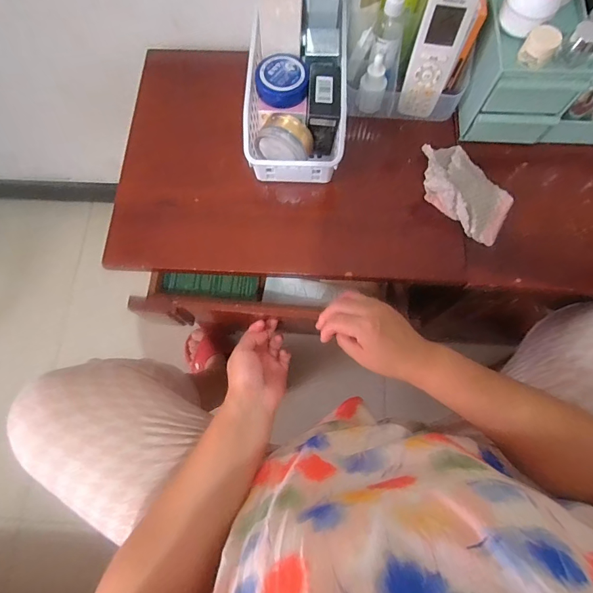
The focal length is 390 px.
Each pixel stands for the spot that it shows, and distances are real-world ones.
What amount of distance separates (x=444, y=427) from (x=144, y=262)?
458mm

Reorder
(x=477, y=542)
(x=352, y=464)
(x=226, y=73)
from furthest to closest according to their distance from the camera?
(x=226, y=73), (x=352, y=464), (x=477, y=542)

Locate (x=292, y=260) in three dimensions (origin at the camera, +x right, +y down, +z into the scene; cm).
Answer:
(-0.6, -4.7, 51.2)

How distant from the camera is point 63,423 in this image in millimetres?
442

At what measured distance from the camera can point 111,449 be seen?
17.31 inches

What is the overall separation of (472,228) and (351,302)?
19.1 cm

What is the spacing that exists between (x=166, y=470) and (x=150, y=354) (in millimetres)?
540

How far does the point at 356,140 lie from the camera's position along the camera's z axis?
71.6 cm

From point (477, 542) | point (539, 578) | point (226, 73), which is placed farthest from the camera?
point (226, 73)

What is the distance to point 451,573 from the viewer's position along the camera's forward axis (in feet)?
0.82

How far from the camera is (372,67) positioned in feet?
1.68

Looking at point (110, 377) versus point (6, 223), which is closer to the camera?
point (110, 377)

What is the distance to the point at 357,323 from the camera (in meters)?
0.43

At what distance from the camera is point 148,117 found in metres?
0.56

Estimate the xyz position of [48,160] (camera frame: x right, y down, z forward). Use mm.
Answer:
(-568, -312, 880)

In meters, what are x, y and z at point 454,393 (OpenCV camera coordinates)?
(0.167, 0.102, 0.419)

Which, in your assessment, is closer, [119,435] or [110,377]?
[119,435]

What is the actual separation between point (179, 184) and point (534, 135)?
480 millimetres

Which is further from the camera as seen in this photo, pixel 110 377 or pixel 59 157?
pixel 59 157

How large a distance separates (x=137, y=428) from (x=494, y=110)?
1.925 ft

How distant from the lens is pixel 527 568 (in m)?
0.23

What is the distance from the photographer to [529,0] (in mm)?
429

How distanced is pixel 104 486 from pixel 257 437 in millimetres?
185
